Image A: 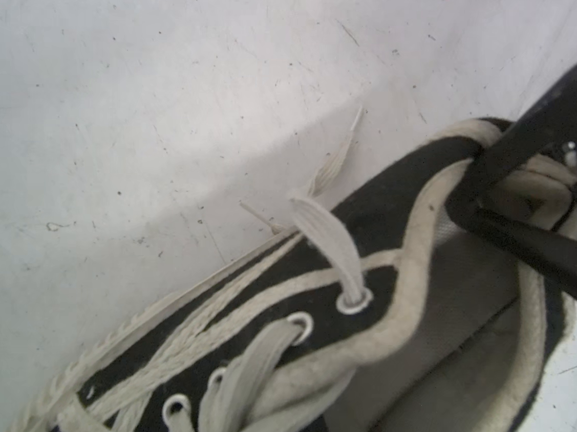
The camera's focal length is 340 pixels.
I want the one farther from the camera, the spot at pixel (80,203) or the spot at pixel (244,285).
the spot at pixel (80,203)
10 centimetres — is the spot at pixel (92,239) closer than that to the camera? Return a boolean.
false
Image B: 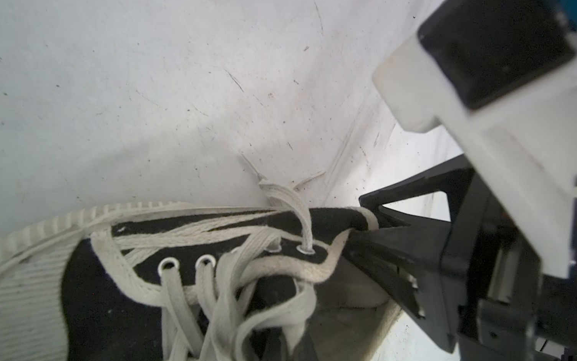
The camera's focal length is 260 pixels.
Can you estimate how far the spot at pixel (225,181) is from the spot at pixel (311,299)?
~10.4 centimetres
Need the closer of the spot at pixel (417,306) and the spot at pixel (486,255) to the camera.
the spot at pixel (486,255)
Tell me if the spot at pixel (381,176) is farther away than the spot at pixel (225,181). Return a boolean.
true
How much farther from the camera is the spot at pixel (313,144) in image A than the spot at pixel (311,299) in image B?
8.1 centimetres
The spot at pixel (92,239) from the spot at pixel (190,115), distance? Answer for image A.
~6.4 centimetres
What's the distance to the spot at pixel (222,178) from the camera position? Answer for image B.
~16.9 centimetres
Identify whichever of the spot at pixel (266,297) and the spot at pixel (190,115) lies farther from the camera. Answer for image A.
the spot at pixel (190,115)
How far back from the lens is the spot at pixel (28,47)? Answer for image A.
~14.4 centimetres
